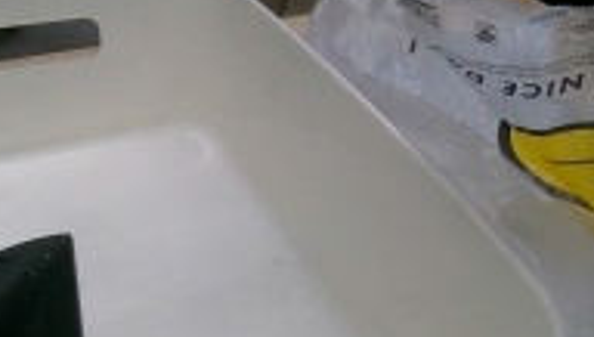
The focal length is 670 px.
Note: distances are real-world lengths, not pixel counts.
How far would I have to move to get from the spot at (17, 221) to the spot at (360, 41) in a straight line? Roughly is fine. Tell me briefly.
Answer: Around 228 mm.
Compute the depth of the tub at (140, 13) in camera coordinates. Roughly is fine. Tell me briefly.
Answer: I'd estimate 346 mm.
Is it the case that the spot at (202, 85) is closer to the camera than the spot at (88, 264)? True or false?
Answer: False
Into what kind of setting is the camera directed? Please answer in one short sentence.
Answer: The camera looks down into a pale, smooth-sided container with a rounded corner.
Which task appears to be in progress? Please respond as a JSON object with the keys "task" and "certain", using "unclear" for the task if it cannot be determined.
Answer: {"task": "unclear", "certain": false}
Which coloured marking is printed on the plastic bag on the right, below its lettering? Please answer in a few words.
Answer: A yellow shape with a black outline
how far the spot at (431, 57) from the tub at (140, 13)
Roughly is fine. Tell me briefly.
Answer: Just about 176 mm.
